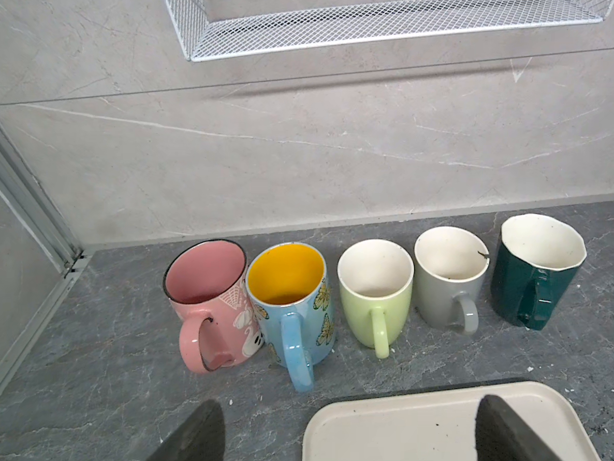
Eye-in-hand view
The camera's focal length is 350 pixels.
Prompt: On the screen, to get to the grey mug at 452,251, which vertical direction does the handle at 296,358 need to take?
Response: Up.

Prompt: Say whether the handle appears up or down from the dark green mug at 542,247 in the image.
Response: Down.

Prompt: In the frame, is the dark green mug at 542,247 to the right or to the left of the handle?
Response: Right.

